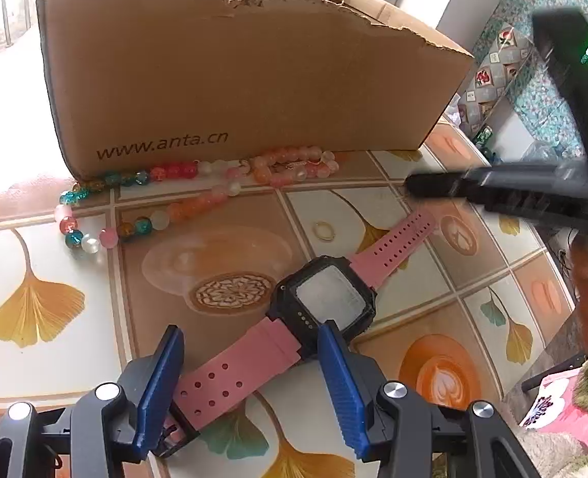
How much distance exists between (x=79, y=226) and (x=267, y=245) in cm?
9.9

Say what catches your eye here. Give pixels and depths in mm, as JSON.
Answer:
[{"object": "ginkgo-leaf tile-pattern cover", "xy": [36, 294], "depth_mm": 105}, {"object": "black square case", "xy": [323, 302], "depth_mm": 125}]

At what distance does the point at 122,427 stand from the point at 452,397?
159mm

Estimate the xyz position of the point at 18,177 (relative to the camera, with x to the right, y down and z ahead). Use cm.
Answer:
(-16.3, -4.1, 13.3)

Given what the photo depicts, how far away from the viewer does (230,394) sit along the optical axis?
0.106 meters

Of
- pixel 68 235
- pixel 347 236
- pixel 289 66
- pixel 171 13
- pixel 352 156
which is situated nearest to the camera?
pixel 171 13

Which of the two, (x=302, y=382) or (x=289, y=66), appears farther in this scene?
(x=289, y=66)

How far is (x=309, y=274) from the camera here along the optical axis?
0.434ft

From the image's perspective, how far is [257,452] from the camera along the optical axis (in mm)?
102

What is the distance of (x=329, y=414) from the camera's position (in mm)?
121

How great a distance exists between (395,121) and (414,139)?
43mm

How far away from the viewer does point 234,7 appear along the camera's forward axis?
10.9 centimetres

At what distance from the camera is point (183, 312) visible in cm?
12.7

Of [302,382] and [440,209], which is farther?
[440,209]

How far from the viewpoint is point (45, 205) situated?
0.430ft

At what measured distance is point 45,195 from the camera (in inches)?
5.27

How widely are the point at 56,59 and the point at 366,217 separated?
0.628 feet

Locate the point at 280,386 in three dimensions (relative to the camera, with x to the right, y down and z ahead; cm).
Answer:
(-0.4, 6.2, 12.2)
